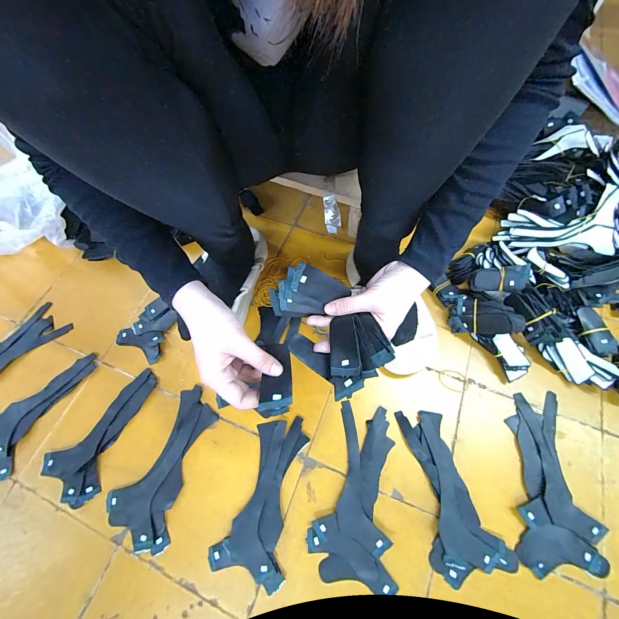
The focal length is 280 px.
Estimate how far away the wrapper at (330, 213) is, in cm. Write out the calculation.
Edge pixels: (330, 193), (334, 234)
Physical span ≈ 7.5 cm
Span in the image = sqrt((334 - 330)^2 + (234 - 193)^2) = 41 px
Depth = focal length * physical span / span in the image = 280 * 7.5 / 41 = 51.2 cm
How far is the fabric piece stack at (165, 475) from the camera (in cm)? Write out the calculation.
Edge pixels: (198, 385), (133, 551)
Physical span ≈ 27.3 cm
Span in the image = sqrt((198 - 133)^2 + (551 - 385)^2) = 178 px
Depth = focal length * physical span / span in the image = 280 * 27.3 / 178 = 42.9 cm
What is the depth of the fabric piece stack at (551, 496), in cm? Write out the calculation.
Edge pixels: (549, 391), (563, 565)
Physical span ≈ 24.8 cm
Span in the image = sqrt((563 - 549)^2 + (565 - 391)^2) = 175 px
Depth = focal length * physical span / span in the image = 280 * 24.8 / 175 = 39.7 cm
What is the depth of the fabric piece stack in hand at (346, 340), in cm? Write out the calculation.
Edge pixels: (290, 267), (369, 378)
Physical span ≈ 14.5 cm
Span in the image = sqrt((369 - 290)^2 + (378 - 267)^2) = 136 px
Depth = focal length * physical span / span in the image = 280 * 14.5 / 136 = 29.9 cm
